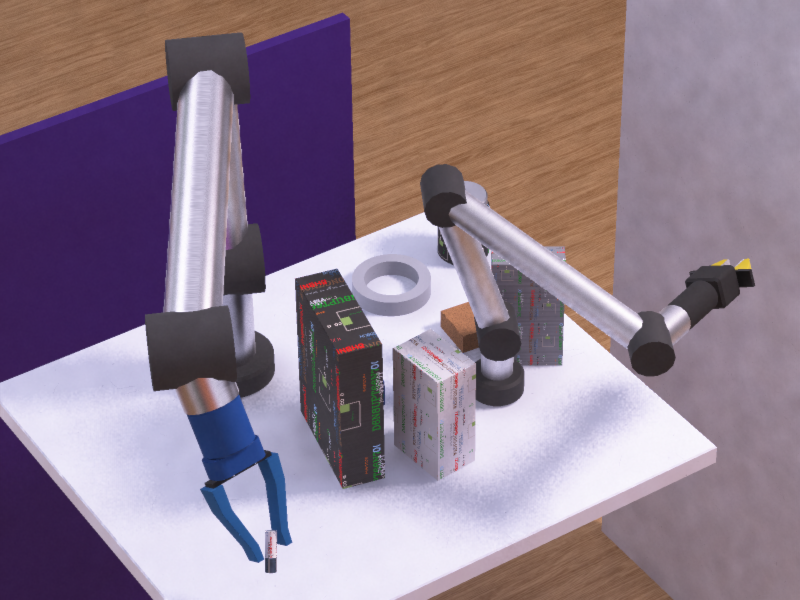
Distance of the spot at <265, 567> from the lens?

about 3.25 meters

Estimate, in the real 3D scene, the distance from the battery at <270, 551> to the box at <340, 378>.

about 0.24 meters

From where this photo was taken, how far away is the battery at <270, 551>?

about 3.25 meters

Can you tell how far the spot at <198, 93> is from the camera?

about 3.37 meters

